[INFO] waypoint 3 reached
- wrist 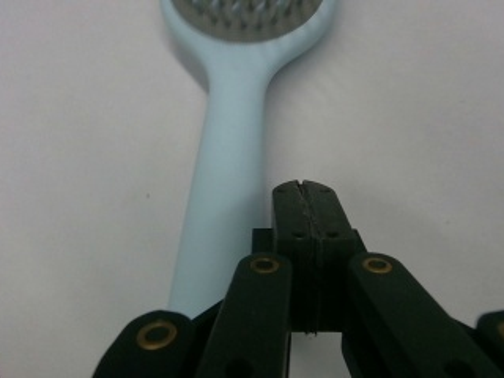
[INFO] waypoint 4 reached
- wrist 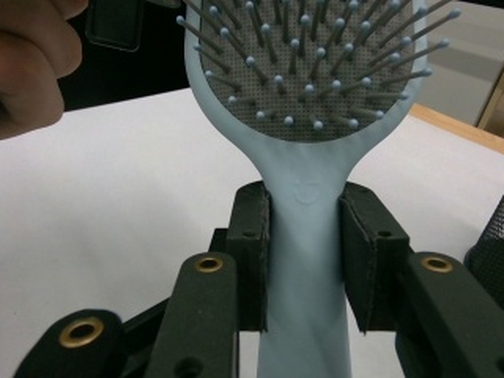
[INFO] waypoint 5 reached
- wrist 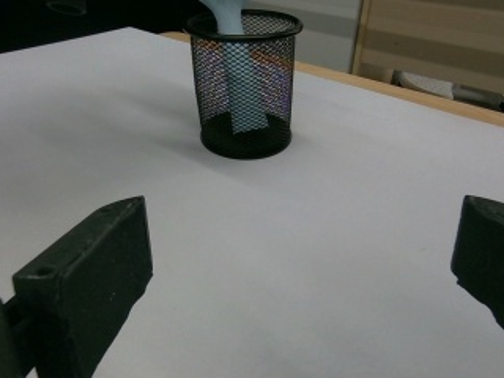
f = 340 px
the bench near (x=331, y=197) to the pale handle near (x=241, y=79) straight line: 110 mm.
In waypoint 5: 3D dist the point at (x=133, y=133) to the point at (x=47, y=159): 72 mm.
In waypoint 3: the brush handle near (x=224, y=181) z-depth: 103 mm.
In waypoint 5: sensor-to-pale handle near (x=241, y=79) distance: 255 mm.
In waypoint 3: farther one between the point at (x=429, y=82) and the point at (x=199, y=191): The point at (x=429, y=82).
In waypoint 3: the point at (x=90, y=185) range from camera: 140 mm.
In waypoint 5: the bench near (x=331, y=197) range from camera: 248 mm.
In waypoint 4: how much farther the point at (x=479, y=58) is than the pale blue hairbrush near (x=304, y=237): 1109 mm.
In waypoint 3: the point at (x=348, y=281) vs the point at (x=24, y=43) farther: The point at (x=24, y=43).
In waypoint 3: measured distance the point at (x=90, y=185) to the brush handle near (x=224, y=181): 67 mm.
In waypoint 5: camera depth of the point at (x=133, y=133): 323 mm.
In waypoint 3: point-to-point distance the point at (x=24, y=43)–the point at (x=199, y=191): 120 mm.
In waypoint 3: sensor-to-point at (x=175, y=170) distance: 137 mm.
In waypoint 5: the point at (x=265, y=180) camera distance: 265 mm.
